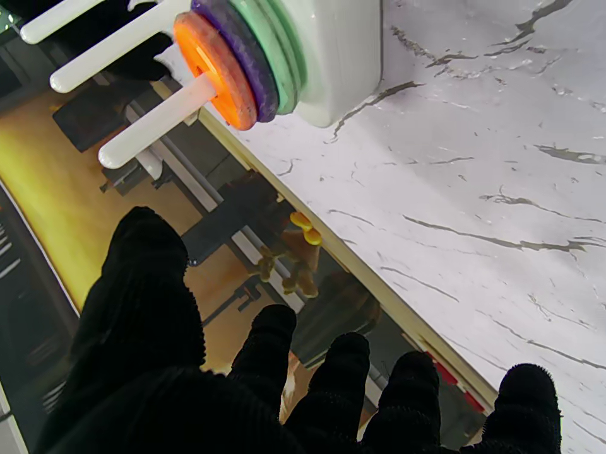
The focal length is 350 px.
1. Judge whether pixel (33, 319) lies more than 400 mm away from the camera.
Yes.
2. Please tell me whether pixel (507, 331) or pixel (7, 333) is farther from the camera. Tell me briefly.
Probably pixel (7, 333).
3. What's the distance to pixel (218, 257) from the camera position? Answer in a sentence.
The camera is 765 mm from pixel (218, 257).
4. What's the as-the-crow-flies distance from pixel (332, 274) to pixel (7, 333)? Tell me briefly.
Close to 743 mm.
5. What's the range from the camera to pixel (269, 241)? Tell me briefly.
756 mm.
6. does pixel (332, 274) sit closer to the lens than pixel (98, 81) does
Yes.
7. Let me check the distance from pixel (33, 319) to pixel (269, 241). Answer in a sentence.
I get 563 mm.
